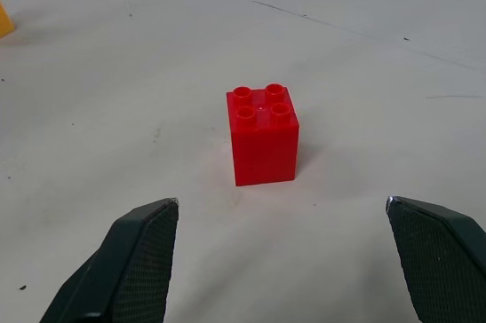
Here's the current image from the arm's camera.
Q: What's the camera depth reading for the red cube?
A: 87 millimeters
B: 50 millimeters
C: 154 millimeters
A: C: 154 millimeters
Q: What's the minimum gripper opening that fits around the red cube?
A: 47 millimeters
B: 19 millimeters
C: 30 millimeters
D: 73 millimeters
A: C: 30 millimeters
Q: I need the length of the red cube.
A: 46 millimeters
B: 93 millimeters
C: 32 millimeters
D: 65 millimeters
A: A: 46 millimeters
